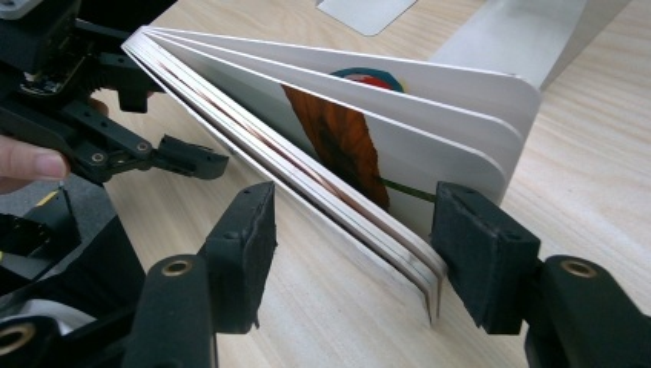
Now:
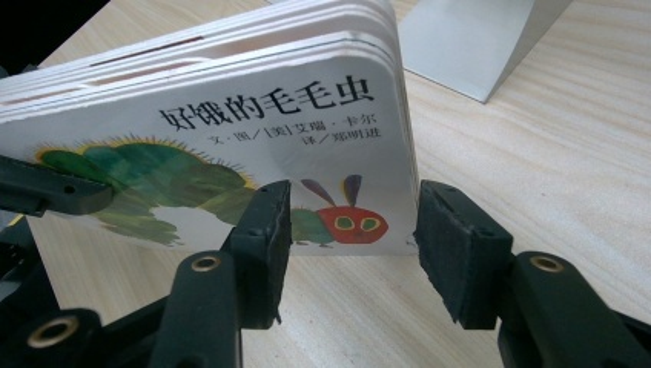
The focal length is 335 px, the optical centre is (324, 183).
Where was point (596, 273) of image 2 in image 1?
[611, 254]
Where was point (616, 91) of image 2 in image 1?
[636, 108]
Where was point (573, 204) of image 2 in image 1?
[594, 199]
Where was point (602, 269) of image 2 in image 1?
[617, 251]
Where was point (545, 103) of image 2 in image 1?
[574, 116]
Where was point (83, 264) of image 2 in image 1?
[162, 231]
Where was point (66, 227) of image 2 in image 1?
[144, 200]
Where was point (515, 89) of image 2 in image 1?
[548, 103]
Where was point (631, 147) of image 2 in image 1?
[646, 156]
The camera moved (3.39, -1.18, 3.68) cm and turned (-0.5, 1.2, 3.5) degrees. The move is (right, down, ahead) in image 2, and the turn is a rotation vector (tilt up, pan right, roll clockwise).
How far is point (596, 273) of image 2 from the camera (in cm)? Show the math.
Match in image 1: (611, 254)
Lens distortion: small
Corrected for the turn = (611, 254) rotated by (0.5, -1.2, -3.5) degrees = (602, 233)
Parallax in y = 233 - 273 = -40 px
Pixels from centre = 233 - 183 = 50 px
Depth = (focal length · move down - pixels from centre · move ahead) / parallax = (335 · (-1.18) - 50 · 3.68) / (-40) = (-395.3 - 184) / (-40) = -579.3 / (-40) = 14.5 cm
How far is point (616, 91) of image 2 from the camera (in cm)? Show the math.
Match in image 1: (636, 108)
Lens distortion: small
Corrected for the turn = (636, 108) rotated by (0.5, -1.2, -3.5) degrees = (619, 88)
Parallax in x = 619 - 616 = 3 px, too small to triangulate
Estimated depth ≈ 17.0 cm
